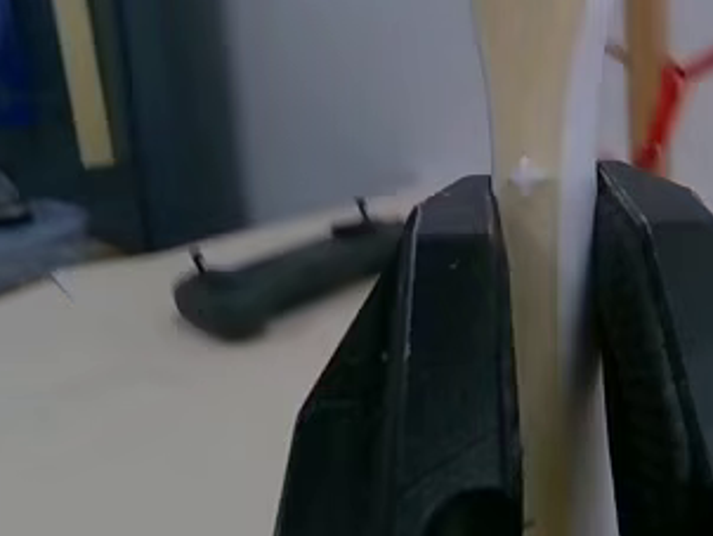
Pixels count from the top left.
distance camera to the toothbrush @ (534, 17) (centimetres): 8
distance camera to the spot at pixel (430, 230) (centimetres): 8
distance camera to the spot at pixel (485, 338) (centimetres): 7
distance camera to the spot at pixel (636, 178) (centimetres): 9
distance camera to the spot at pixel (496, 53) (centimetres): 9
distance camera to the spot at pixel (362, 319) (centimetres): 8
